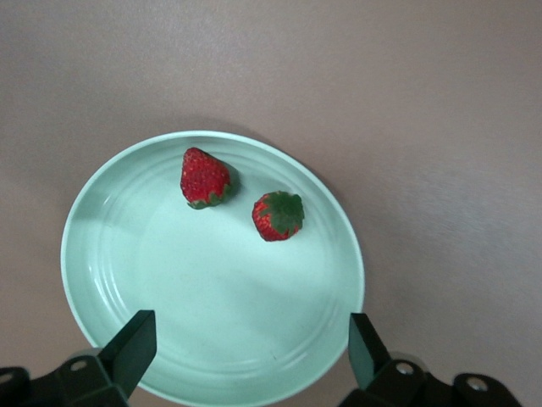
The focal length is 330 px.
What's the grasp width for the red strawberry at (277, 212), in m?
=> 0.031m wide.
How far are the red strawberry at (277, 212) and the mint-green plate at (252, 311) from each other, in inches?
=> Around 3.4in.
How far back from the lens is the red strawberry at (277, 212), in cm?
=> Roughly 19.6cm from the viewpoint.
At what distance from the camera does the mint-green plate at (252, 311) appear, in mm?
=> About 239mm from the camera.
